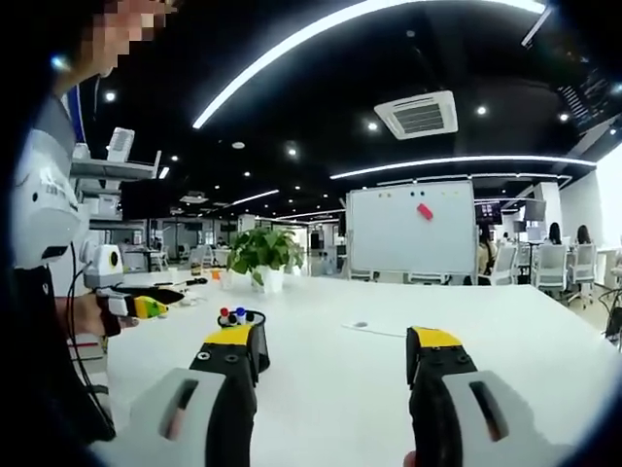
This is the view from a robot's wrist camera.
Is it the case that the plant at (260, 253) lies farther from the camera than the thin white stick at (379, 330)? Yes
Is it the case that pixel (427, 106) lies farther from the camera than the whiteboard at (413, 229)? Yes
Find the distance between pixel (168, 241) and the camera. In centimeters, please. Looks like 437.6 centimeters.
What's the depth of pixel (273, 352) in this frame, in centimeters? About 37.6 centimeters from the camera.
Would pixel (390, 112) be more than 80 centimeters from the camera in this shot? Yes
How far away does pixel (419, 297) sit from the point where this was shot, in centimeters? Close to 75.9 centimeters.
